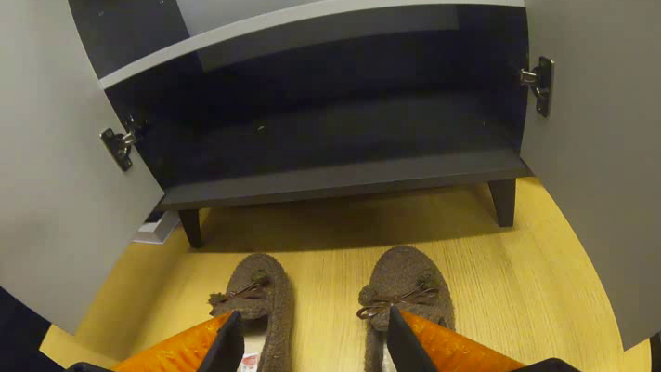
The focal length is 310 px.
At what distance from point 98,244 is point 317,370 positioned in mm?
273

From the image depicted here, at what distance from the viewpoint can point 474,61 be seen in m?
0.402

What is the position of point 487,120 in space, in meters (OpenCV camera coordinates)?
(0.223, -0.105, 0.365)

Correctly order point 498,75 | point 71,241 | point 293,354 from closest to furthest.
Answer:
1. point 71,241
2. point 293,354
3. point 498,75

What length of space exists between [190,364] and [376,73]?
0.547m

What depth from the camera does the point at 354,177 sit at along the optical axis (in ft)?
1.041

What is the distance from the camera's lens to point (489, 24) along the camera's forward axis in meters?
0.283

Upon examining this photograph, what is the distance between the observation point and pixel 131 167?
11.58 inches

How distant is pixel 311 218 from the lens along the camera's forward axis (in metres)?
0.442

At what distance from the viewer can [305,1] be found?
0.412 meters

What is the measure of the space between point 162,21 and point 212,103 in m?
0.210

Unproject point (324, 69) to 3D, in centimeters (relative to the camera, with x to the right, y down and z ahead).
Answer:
(-0.9, -24.6, 50.8)

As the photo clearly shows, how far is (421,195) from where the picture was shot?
44.1 centimetres

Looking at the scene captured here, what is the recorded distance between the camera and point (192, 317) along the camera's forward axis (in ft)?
1.037

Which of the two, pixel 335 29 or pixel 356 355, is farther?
pixel 335 29

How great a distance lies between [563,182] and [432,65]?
0.379m

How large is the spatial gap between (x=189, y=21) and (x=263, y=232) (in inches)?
18.52

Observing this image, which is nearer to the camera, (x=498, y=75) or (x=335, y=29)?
(x=498, y=75)

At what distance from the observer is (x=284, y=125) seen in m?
0.466

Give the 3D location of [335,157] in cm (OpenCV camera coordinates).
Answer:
(0.7, -3.9, 35.7)

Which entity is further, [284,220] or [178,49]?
[284,220]

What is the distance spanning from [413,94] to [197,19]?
0.435 m

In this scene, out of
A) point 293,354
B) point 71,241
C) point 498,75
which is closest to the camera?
point 71,241
